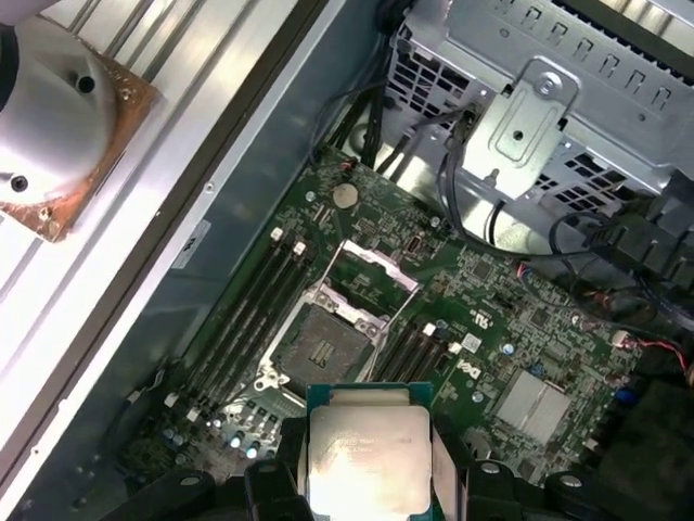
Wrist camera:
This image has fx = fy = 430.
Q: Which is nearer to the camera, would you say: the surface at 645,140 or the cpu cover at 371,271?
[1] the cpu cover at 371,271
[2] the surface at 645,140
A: 2
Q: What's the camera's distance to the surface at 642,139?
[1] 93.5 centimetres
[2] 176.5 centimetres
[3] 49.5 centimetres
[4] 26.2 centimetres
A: 4
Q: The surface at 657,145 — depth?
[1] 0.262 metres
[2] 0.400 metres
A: 1
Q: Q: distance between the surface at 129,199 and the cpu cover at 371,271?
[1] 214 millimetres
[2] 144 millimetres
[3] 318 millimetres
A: 1
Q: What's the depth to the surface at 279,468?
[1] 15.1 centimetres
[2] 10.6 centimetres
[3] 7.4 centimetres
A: 2
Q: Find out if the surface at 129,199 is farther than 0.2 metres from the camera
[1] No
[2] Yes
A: 2
